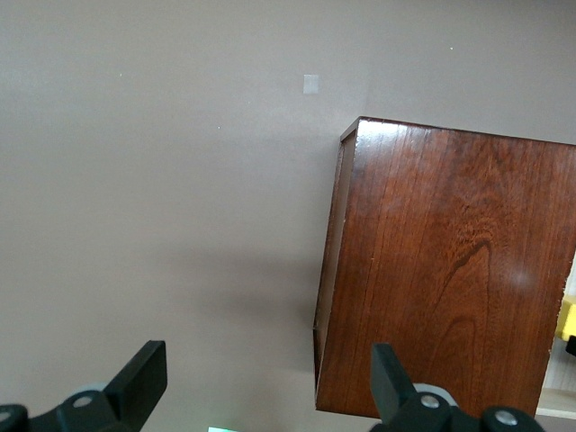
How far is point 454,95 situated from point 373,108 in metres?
0.133

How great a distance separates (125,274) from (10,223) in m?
0.221

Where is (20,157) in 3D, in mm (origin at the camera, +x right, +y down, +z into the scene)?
(-465, -108, 594)

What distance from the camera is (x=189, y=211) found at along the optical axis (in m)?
0.598

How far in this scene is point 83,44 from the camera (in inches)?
22.28

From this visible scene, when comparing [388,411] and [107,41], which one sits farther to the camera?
[107,41]

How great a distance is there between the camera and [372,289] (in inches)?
15.32

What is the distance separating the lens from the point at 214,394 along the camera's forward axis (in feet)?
2.101

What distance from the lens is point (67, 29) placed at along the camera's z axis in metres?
0.564

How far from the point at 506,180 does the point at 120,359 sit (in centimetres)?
67.6

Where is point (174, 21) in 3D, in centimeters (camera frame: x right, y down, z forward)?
(-18.8, -32.0, 55.7)

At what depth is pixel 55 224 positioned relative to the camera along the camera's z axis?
608mm

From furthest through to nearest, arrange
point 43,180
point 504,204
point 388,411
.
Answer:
1. point 43,180
2. point 504,204
3. point 388,411

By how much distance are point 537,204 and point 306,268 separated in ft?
1.141

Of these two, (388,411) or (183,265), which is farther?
(183,265)

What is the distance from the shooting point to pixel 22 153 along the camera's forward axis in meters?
0.593

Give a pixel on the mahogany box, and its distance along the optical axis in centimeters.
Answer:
[450, 271], 38.4 centimeters

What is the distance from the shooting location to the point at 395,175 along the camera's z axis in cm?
37.2
